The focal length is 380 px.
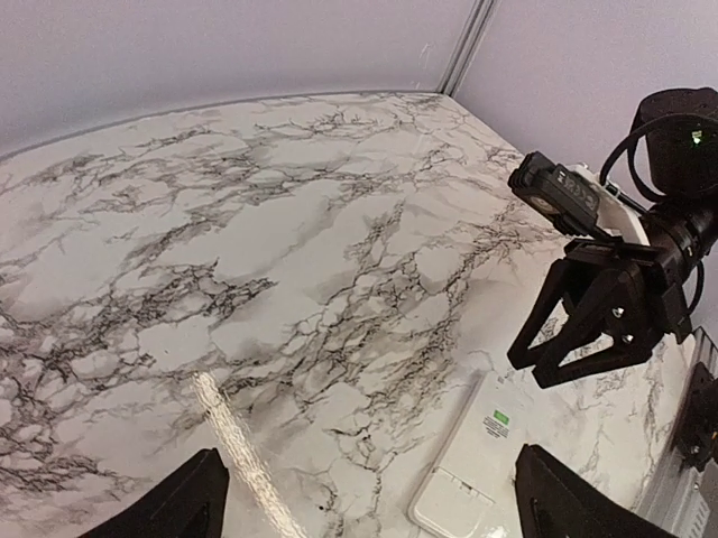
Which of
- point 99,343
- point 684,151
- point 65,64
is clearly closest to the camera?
point 684,151

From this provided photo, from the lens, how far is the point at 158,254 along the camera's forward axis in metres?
0.301

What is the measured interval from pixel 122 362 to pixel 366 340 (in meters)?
0.194

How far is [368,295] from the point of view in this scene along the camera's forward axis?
33.9cm

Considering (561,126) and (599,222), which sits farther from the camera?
(561,126)

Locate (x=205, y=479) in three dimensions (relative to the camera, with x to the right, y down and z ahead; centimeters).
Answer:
(-4.1, 5.2, 8.2)

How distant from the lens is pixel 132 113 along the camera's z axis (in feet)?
1.402

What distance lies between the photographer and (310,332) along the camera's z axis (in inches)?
11.76

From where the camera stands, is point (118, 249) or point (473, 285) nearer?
point (118, 249)

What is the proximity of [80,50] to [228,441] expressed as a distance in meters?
0.478

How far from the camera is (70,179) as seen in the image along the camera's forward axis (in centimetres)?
32.1

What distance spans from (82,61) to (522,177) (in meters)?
0.510

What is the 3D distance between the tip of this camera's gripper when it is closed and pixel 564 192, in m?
0.174

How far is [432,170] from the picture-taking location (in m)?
0.510

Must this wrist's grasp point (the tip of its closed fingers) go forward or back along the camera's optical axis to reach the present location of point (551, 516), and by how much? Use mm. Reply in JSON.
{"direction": "back", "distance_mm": 22}

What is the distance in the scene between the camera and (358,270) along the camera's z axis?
35.4 cm

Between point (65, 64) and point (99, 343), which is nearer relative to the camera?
point (99, 343)

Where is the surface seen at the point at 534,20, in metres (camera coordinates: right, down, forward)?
(0.329, -0.501, 0.573)

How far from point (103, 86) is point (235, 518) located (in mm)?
513

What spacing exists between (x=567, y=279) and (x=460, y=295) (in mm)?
148

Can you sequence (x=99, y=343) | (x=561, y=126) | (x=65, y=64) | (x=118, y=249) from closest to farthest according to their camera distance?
(x=99, y=343) < (x=118, y=249) < (x=65, y=64) < (x=561, y=126)

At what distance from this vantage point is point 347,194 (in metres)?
0.423

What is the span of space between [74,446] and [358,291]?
10.37 inches

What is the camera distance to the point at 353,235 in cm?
38.2

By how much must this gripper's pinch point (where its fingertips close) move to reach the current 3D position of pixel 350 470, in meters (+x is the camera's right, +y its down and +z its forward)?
(-0.012, 0.080, 0.144)

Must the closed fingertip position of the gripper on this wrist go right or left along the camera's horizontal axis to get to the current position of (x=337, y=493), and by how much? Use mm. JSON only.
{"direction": "left", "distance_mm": 20}

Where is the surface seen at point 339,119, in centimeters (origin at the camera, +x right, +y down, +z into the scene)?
(-4.0, -23.6, 53.3)
